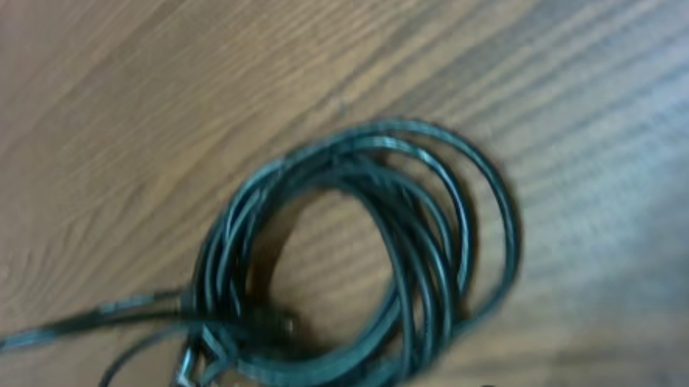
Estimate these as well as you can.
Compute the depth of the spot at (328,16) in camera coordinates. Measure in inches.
8.6 in
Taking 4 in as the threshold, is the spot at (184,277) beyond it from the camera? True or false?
true
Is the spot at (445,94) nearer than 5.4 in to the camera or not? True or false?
false
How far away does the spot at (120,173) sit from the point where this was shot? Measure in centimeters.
30.2 cm
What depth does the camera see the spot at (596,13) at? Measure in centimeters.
15.7 cm
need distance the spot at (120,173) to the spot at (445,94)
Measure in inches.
8.2 in
